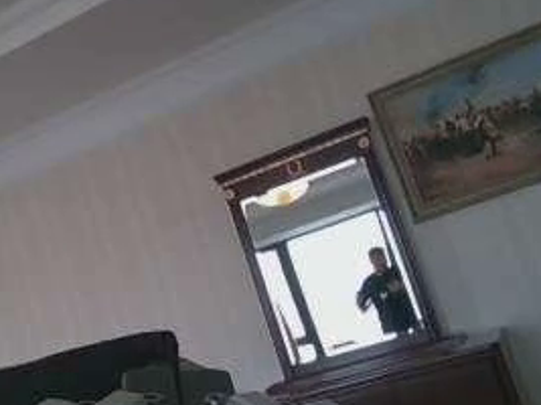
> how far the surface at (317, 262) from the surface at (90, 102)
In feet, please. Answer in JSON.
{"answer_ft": 4.4}
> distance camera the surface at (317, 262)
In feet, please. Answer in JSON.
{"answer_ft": 11.5}
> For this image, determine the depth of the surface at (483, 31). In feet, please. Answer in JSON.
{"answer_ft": 11.1}
